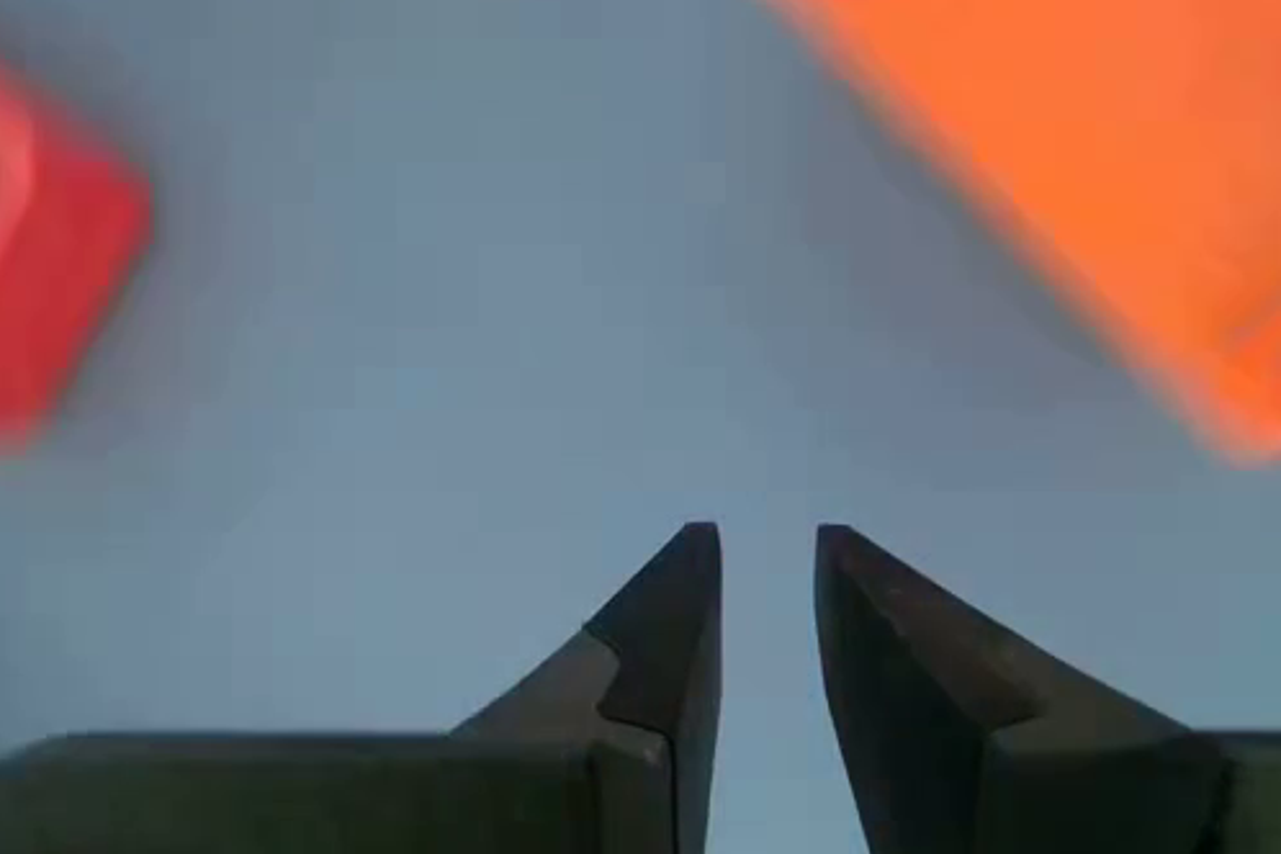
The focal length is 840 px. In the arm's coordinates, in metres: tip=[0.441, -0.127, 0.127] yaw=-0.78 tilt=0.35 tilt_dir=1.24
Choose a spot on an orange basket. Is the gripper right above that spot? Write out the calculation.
Orange basket: pixel (1217, 124)
Going straight down, the gripper lands at: (800, 478)
Error right in the image ≈ 0.107 m
Error up in the image ≈ 0.093 m
Image right, in the arm's axes = (cos(yaw), sin(yaw)) = (cos(-0.78), sin(-0.78)) = (0.711, -0.703)
Image up, in the arm's axes = (-sin(yaw), cos(yaw)) = (0.703, 0.711)
Move = error right · image right + error up · image up = 0.107 · (0.711, -0.703) + 0.093 · (0.703, 0.711) = (0.141, -0.009) m
Goal = tip + move = (0.441, -0.127) + (0.141, -0.009) = (0.582, -0.136) m
Length of the move = √(0.141² + (-0.009)²) = 0.141 m
Lined up (within 0.02 m)? 0.141 ≥ 0.02, so no
